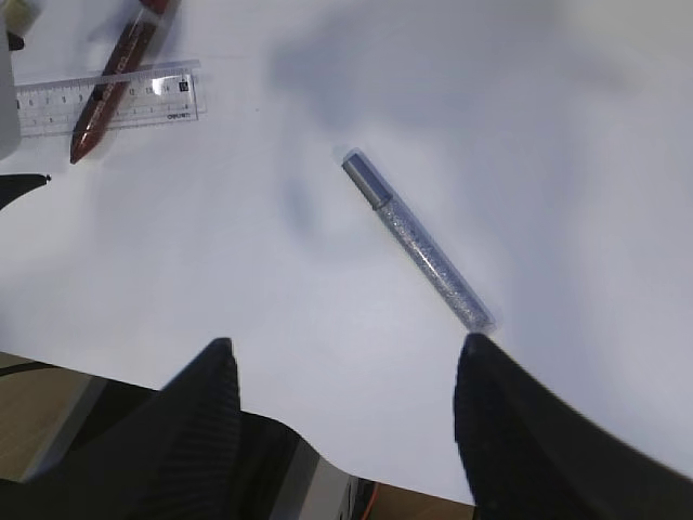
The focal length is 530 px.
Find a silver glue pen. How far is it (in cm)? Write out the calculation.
Position in the image: (393, 211)
Opposite edges: (347, 154), (487, 332)
Size in the image = sqrt((487 - 347)^2 + (332 - 154)^2) = 226 px
Actual size ≈ 13.1 cm
Distance from the camera = focal length * actual size / size in the image = 530 * 13.1 / 226 = 30.7 cm
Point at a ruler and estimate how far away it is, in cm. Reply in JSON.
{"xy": [162, 94], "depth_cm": 30.9}
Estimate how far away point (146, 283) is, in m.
0.330
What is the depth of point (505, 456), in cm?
9.0
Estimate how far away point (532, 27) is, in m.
0.284
